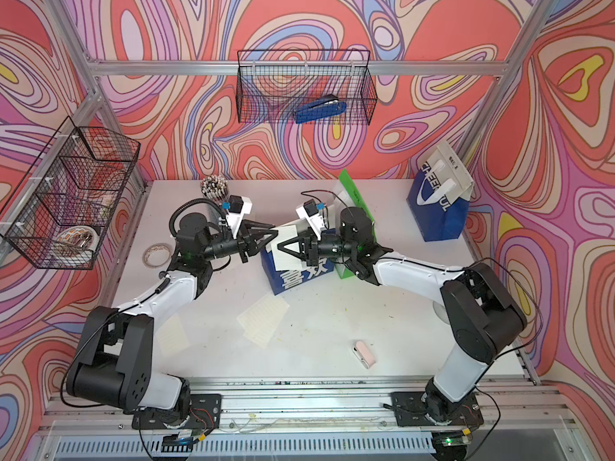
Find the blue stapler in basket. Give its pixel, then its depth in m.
(329, 105), 0.905 m
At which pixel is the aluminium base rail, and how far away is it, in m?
(309, 418), 0.743 m
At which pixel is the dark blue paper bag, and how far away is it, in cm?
(434, 213), 95.8 cm
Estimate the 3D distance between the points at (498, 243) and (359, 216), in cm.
57.9
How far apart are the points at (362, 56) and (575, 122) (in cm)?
53.1
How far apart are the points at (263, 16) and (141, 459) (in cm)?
109.1
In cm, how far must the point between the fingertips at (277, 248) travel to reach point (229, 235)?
13.2
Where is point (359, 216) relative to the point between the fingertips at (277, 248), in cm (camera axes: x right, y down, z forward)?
18.0, -7.9, -9.6
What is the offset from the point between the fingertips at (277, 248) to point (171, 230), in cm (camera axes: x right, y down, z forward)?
-20.7, -5.3, -16.4
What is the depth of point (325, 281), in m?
0.94
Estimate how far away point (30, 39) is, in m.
0.72
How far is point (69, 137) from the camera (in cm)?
79.9
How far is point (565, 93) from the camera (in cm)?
74.5
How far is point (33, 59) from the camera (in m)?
0.73
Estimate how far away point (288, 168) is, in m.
1.22
